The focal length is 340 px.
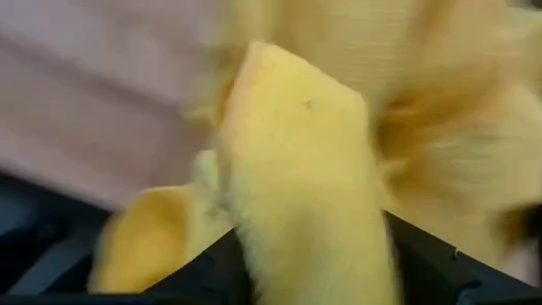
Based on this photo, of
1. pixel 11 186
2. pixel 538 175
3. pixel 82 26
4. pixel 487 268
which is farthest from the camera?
pixel 11 186

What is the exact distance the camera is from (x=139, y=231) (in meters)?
0.157

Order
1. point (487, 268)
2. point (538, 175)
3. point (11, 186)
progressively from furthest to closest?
1. point (11, 186)
2. point (538, 175)
3. point (487, 268)

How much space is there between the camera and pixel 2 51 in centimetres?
24.1

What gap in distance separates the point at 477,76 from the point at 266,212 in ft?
0.403

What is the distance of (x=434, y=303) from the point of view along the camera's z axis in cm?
6.3

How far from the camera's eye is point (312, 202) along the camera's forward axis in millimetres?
76

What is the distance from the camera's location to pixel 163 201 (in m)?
0.160

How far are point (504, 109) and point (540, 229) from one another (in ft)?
0.184

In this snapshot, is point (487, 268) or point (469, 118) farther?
point (469, 118)

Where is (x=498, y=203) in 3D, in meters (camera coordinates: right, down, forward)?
(0.097, 0.022, 0.138)

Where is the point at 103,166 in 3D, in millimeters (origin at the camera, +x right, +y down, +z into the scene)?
(-124, 10, 262)

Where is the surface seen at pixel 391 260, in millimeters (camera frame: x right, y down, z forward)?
(29, 26, 79)

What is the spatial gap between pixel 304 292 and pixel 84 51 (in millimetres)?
233

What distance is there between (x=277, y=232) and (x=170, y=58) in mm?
192

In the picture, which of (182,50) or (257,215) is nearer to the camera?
(257,215)

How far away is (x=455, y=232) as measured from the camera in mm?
143

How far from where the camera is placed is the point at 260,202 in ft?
0.246

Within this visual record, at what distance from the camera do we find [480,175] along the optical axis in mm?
139

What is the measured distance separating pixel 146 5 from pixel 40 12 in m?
0.069

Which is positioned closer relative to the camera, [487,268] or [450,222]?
[487,268]

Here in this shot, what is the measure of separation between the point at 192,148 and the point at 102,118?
0.217 feet

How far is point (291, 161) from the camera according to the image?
7.8cm
